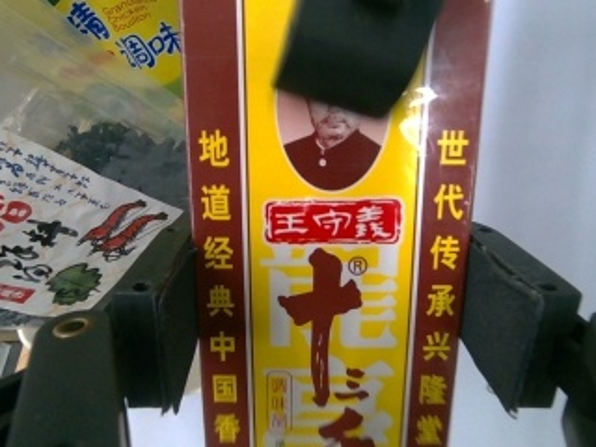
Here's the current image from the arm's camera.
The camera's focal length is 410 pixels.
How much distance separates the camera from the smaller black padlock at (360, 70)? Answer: Can't see any smaller black padlock.
